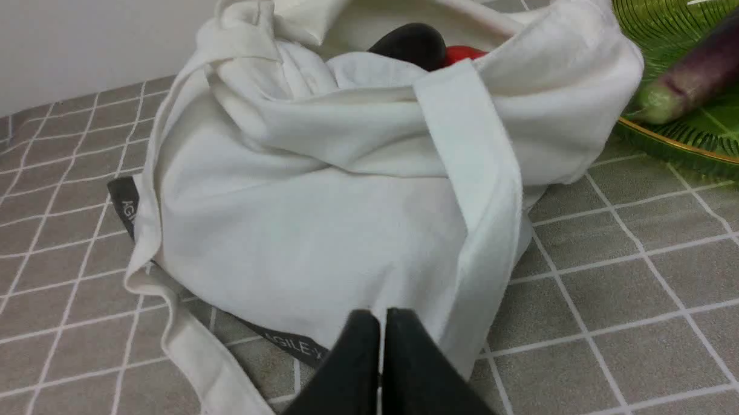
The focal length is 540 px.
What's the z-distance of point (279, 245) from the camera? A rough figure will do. 233 millimetres
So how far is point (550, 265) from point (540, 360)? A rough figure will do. 63 millimetres
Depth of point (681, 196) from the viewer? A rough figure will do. 327 millimetres
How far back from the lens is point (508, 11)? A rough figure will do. 527 millimetres
